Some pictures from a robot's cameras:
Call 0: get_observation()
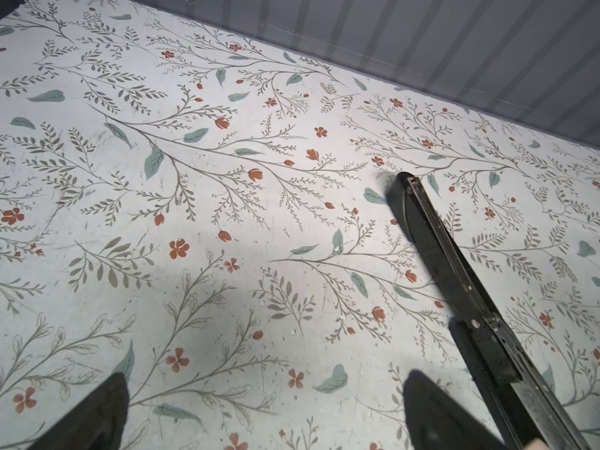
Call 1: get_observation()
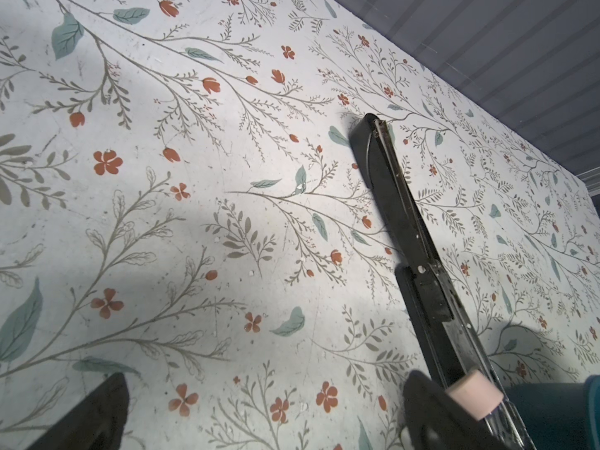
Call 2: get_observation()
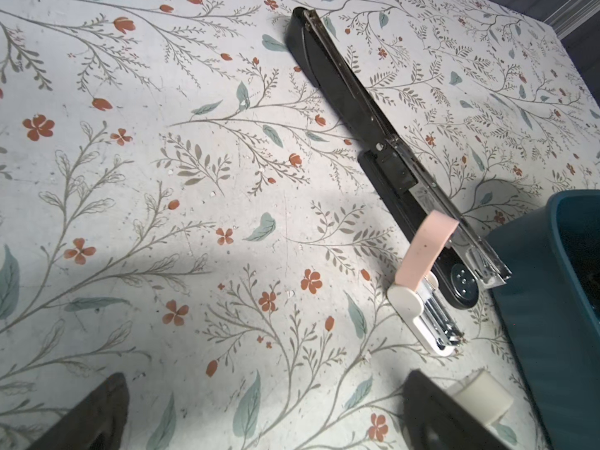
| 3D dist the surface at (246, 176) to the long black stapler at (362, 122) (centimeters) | 11.8 |
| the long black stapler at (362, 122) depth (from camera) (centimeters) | 25.7 |
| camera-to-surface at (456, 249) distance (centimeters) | 24.2 |
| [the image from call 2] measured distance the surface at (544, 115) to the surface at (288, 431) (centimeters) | 55.1 |
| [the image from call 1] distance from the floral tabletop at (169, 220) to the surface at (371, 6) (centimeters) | 44.1 |
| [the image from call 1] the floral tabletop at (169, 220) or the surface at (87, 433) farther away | floral tabletop at (169, 220) |
